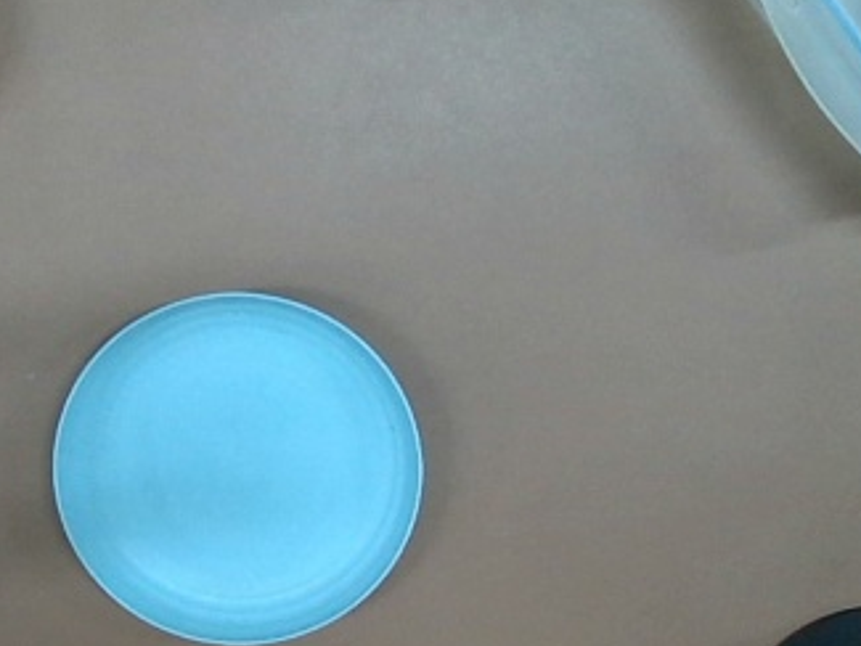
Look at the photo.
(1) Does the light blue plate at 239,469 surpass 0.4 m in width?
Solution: No
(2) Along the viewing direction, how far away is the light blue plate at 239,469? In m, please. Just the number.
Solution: 0.579
